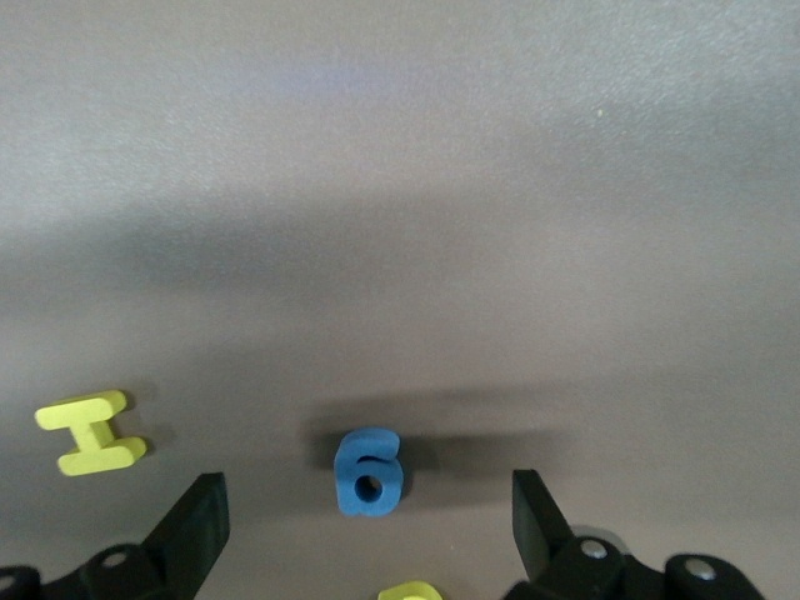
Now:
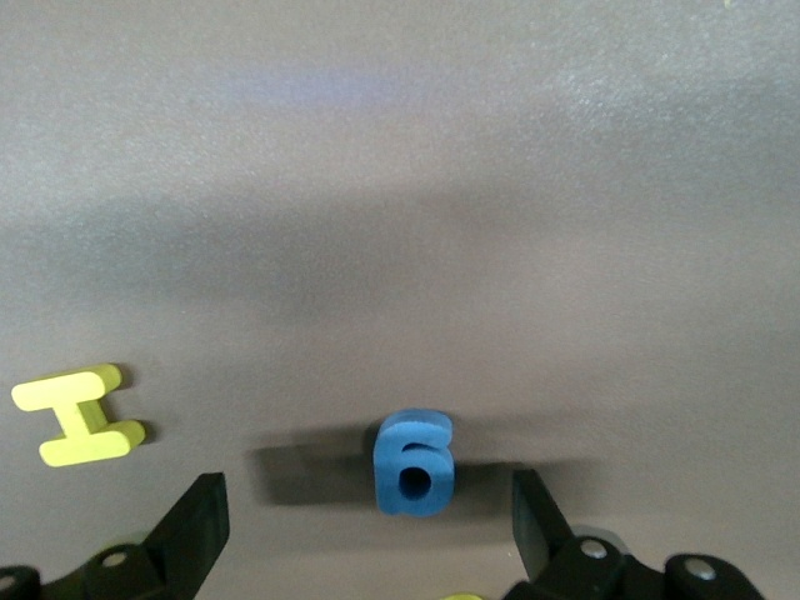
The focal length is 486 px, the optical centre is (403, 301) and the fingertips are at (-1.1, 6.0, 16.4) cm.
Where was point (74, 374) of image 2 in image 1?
[87, 400]
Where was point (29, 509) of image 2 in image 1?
[47, 512]
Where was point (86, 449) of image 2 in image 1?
[97, 461]
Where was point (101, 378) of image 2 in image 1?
[110, 402]
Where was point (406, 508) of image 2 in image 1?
[363, 508]
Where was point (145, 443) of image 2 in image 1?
[146, 455]
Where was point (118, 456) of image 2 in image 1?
[123, 467]
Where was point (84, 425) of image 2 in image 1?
[95, 441]
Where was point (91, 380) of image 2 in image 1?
[102, 404]
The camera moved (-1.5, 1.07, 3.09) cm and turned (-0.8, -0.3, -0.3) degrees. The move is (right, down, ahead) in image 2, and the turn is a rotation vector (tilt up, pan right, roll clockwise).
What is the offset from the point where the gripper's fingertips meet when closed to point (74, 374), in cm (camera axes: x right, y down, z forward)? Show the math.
Same point in image 1: (87, 400)
Lens distortion: small
With the camera's turn undone = (87, 400) rotated by (0.8, 0.3, 0.3) degrees = (91, 391)
Shift in x = 91 − 74 = 17 px
Pixels from centre = 91 − 403 = -312 px
Depth = (focal length × move right − pixels from centre × move ahead) ÷ shift = (486 × (-1.5) − (-312) × 3.09) ÷ 17 = (-729 − (-964.08)) ÷ 17 = 235.08 ÷ 17 = 13.8 cm
Right of the camera ≈ -9.5 cm
Down from the camera ≈ 2.1 cm
From the fingertips = (right, down, depth) − fingertips = (-9.5, 2.1, 13.8) − (-1.1, 6.0, 16.4) = (-8.4, -3.9, -2.6) cm
Would closing now pinch that exact spot? no
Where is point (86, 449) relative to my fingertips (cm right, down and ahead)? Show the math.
Same point in image 1: (97, 461)
Lens distortion: small, but the parallax is too slight for a reliable depth
Depth by eye ≈ 15.0 cm
Right of the camera = (x − centre x) × depth ÷ focal length = (86 − 403) × 15.0 ÷ 486 = -9.8 cm
Down from the camera = (y − centre y) × depth ÷ focal length = (449 − 301) × 15.0 ÷ 486 = 4.6 cm
From the fingertips = (right, down, depth) − fingertips = (-9.8, 4.6, 15.0) − (-1.1, 6.0, 16.4) = (-8.7, -1.4, -1.4) cm
Would closing now pinch that exact spot? no
